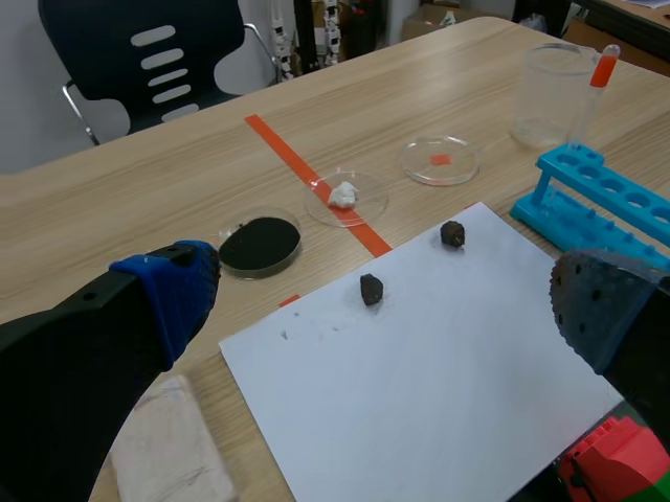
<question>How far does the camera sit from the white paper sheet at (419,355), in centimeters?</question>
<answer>about 32.6 cm</answer>
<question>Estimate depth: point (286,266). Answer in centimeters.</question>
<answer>about 39.6 cm</answer>
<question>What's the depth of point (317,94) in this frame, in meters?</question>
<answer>about 0.616 m</answer>
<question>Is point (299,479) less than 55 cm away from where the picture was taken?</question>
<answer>yep</answer>
